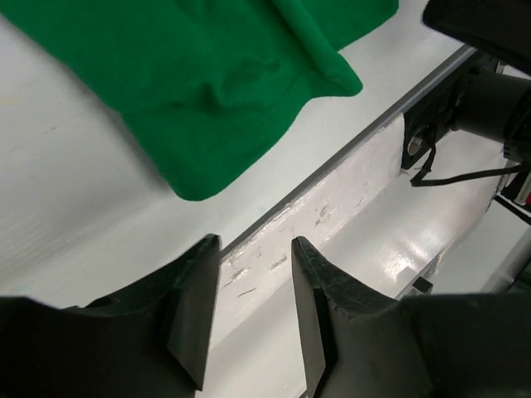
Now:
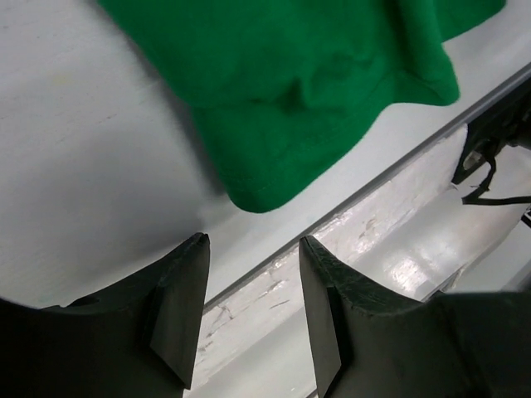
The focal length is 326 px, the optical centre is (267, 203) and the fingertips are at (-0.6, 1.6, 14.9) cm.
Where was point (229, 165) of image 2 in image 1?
[165, 160]
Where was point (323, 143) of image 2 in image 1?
[251, 137]
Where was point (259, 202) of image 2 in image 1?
[196, 191]
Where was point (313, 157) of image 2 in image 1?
[243, 149]
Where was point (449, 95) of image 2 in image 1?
[352, 87]
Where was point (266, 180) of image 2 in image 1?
[198, 171]
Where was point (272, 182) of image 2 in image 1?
[205, 172]
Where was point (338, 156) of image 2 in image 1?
[268, 146]
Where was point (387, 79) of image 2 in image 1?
[300, 78]
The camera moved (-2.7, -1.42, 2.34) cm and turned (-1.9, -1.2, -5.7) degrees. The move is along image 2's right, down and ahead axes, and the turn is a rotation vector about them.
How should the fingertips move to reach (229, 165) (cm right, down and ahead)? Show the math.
Match in image 1: (165, 160)
Lens distortion: small
Without the rotation = (165, 160) rotated by (1.9, 1.2, 5.7) degrees = (177, 140)
Parallax in x = 177 − 229 = -52 px
Pixels from centre = 177 − 267 = -90 px
Depth = (focal length × move right − pixels from centre × move ahead) ÷ parallax = (326 × (-2.7) − (-90) × 2.34) ÷ (-52) = (-880.2 − (-210.6)) ÷ (-52) = -669.6 ÷ (-52) = 12.9 cm
Right of the camera = (x − centre x) × depth ÷ focal length = (229 − 267) × 12.9 ÷ 326 = -1.5 cm
Down from the camera = (y − centre y) × depth ÷ focal length = (165 − 203) × 12.9 ÷ 326 = -1.5 cm
From the fingertips = (right, down, depth) − fingertips = (-1.5, -1.5, 12.9) − (-0.6, 1.6, 14.9) = (-0.9, -3.1, -2.0) cm
Would closing now pinch that exact spot? no
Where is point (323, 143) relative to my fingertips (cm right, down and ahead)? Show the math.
Match in image 1: (251, 137)
Lens distortion: small
Without the rotation = (251, 137) rotated by (1.9, 1.2, 5.7) degrees = (265, 125)
Parallax in x = 265 − 323 = -58 px
Pixels from centre = 265 − 267 = -2 px
Depth = (focal length × move right − pixels from centre × move ahead) ÷ parallax = (326 × (-2.7) − (-2) × 2.34) ÷ (-58) = (-880.2 − (-4.68)) ÷ (-58) = -875.52 ÷ (-58) = 15.1 cm
Right of the camera = (x − centre x) × depth ÷ focal length = (323 − 267) × 15.1 ÷ 326 = 2.6 cm
Down from the camera = (y − centre y) × depth ÷ focal length = (143 − 203) × 15.1 ÷ 326 = -2.8 cm
From the fingertips = (right, down, depth) − fingertips = (2.6, -2.8, 15.1) − (-0.6, 1.6, 14.9) = (3.2, -4.4, 0.2) cm
Would closing now pinch that exact spot? no
